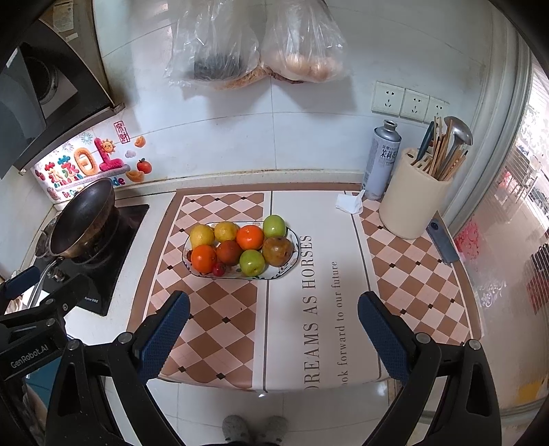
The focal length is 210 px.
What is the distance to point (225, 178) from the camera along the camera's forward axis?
0.645 metres

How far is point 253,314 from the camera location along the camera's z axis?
16.20 inches

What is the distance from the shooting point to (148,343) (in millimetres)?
68

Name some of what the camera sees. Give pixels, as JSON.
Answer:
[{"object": "fruit plate", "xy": [292, 237]}, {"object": "window", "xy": [515, 192]}, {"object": "hanging plastic bags", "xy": [254, 45]}]

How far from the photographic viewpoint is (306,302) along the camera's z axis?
0.422 meters

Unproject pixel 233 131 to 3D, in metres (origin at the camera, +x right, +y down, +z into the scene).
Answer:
(-0.110, -0.278, 0.530)

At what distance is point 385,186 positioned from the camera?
22.03 inches

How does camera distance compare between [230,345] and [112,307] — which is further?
[112,307]

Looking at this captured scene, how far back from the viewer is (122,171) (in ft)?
1.982

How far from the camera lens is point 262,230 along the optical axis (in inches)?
19.31

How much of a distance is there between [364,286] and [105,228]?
695mm

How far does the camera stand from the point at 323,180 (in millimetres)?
648

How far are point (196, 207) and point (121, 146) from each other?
1.144ft

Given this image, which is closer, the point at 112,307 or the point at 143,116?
the point at 112,307

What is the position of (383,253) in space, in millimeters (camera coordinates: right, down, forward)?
(277, 51, 481)

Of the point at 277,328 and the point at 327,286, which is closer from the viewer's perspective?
the point at 277,328

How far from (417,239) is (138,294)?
76.2 cm

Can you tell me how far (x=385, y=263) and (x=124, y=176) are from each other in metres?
0.891
